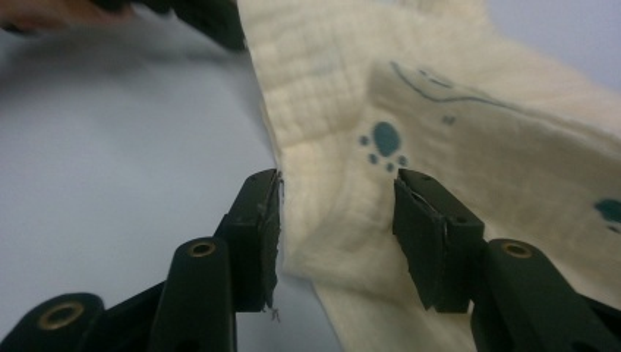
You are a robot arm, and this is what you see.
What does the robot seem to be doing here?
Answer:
Handling or folding a cloth
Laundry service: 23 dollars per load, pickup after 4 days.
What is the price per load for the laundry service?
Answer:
23 dollars
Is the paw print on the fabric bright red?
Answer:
No, the paw print is a dark teal colour.
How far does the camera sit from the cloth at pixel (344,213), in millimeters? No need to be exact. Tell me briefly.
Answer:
109mm or so.
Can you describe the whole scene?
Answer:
Two dark gripper fingers reach in from the bottom of the view around a piece of soft, pale material lying on a white surface. The material is layered or folded over and has printed markings on it. Part of another dark object is blurred at the top left.
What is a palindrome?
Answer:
A palindrome is a word or phrase that reads the same forwards and backwards, such as 'level'.
